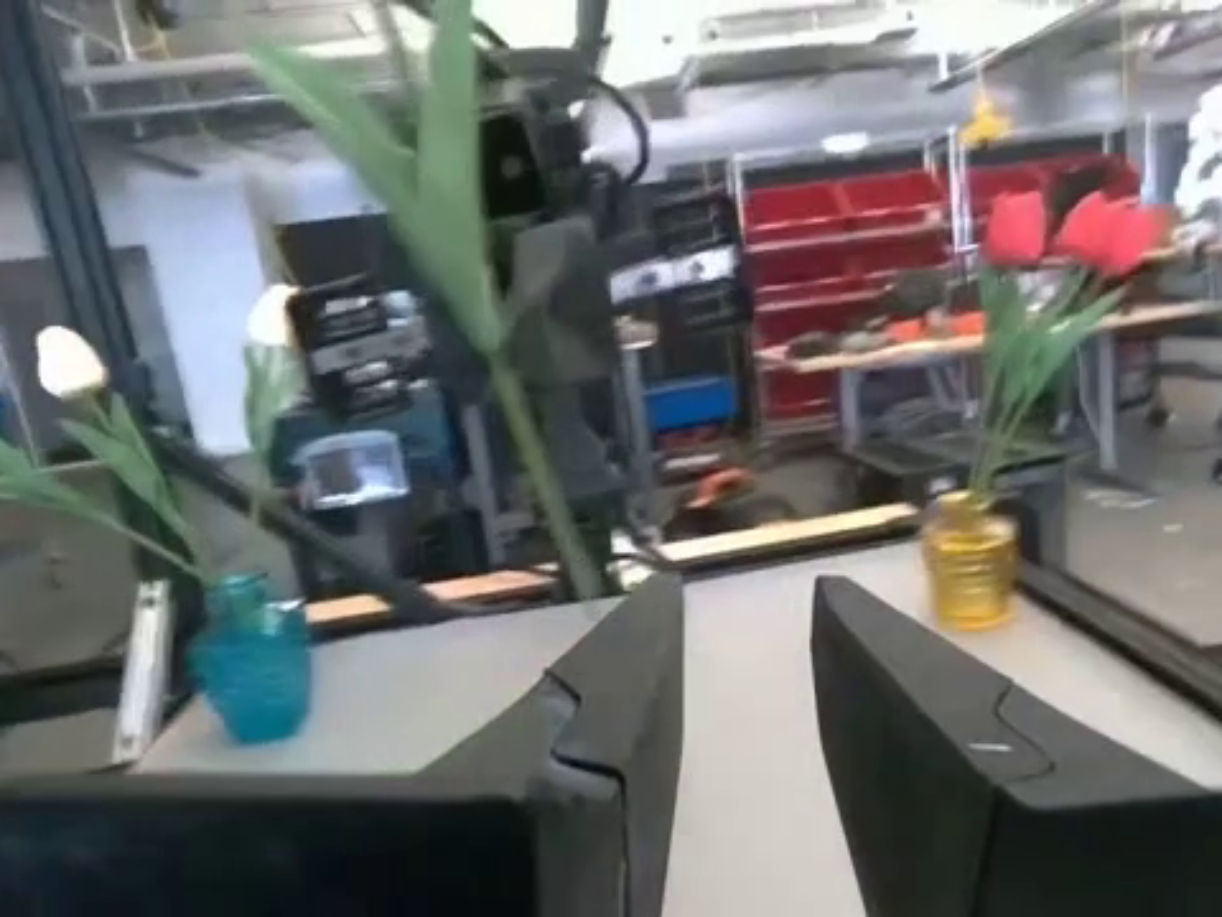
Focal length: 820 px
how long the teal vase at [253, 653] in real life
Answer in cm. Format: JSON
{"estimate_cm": 12.9}
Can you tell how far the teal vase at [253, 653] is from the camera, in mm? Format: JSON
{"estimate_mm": 599}
